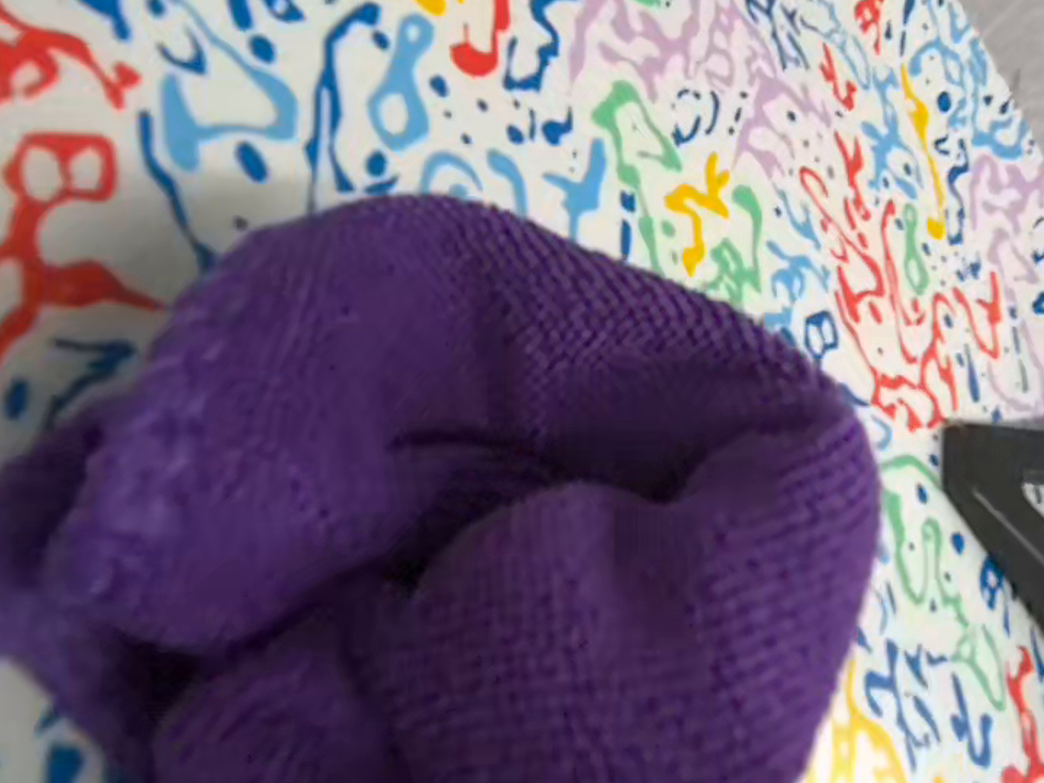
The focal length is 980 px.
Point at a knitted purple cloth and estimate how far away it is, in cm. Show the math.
Pixel: (433, 577)
Endpoints: (24, 664), (839, 671)
Size in the image = √((839 - 24)² + (671 - 664)²) = 815 px
True size ≈ 6.2 cm
Distance = focal length · true size / size in the image = 980 · 6.2 / 815 = 7.5 cm
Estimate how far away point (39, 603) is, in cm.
7.4
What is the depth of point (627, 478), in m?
0.088
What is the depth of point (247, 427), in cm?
7.7
